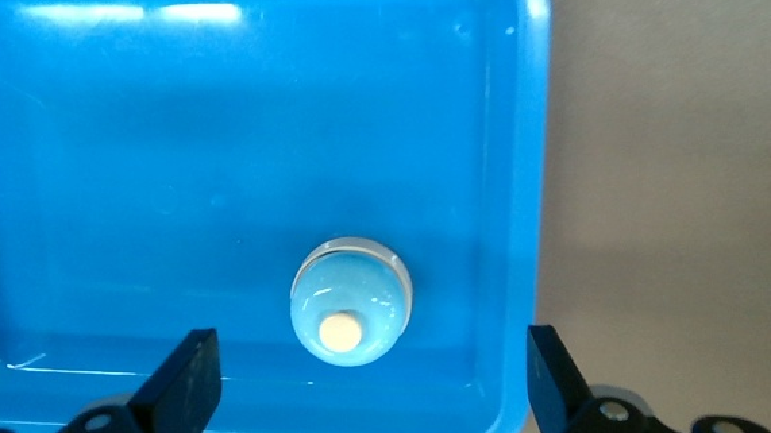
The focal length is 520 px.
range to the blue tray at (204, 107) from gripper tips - 0.164 m
